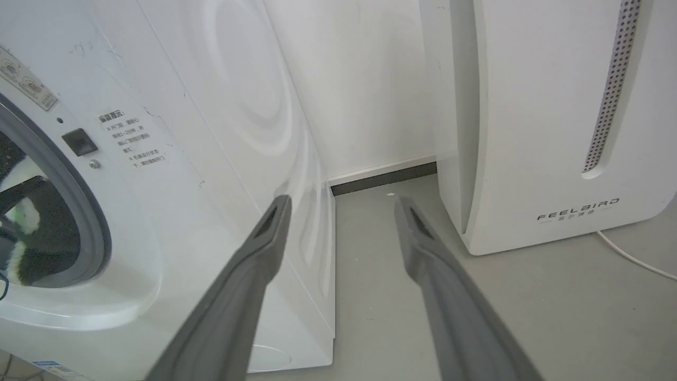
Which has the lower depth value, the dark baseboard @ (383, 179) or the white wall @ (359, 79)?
white wall

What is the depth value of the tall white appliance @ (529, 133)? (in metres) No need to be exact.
0.37

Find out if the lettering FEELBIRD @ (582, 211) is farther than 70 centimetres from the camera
no

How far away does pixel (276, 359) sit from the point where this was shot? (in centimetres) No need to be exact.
43

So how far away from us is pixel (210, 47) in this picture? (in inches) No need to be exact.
11

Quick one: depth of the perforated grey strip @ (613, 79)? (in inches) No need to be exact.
13

